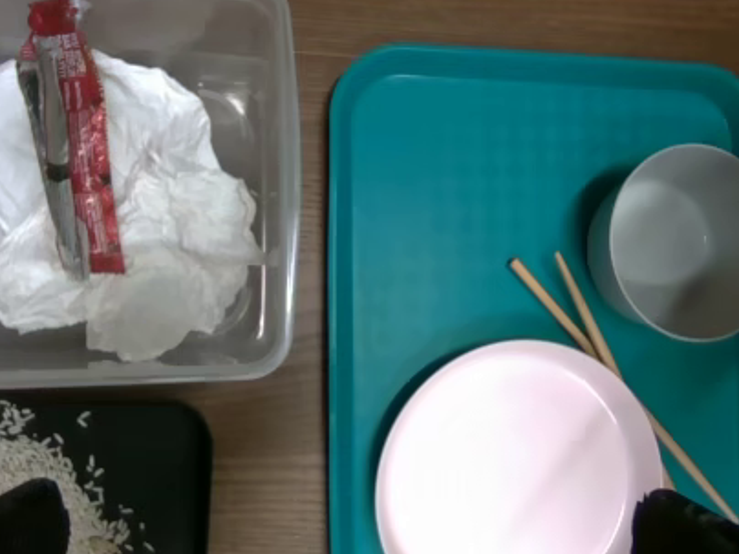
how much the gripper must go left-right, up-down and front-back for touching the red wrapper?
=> 12.5 cm to the left, then 6.4 cm up, then 20.2 cm forward
